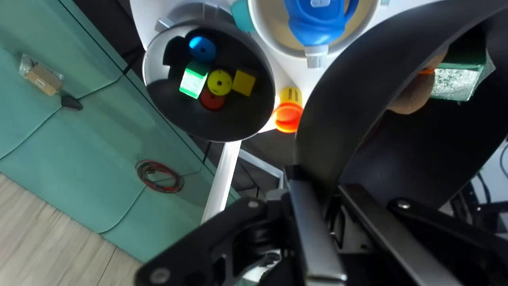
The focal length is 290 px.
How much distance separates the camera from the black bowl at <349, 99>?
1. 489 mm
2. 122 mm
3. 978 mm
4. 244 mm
2
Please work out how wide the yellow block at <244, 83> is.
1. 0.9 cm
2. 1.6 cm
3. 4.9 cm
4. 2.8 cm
4
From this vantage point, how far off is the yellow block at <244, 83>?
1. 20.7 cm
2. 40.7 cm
2
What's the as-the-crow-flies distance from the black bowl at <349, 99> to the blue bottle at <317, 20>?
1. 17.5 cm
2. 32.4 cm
1
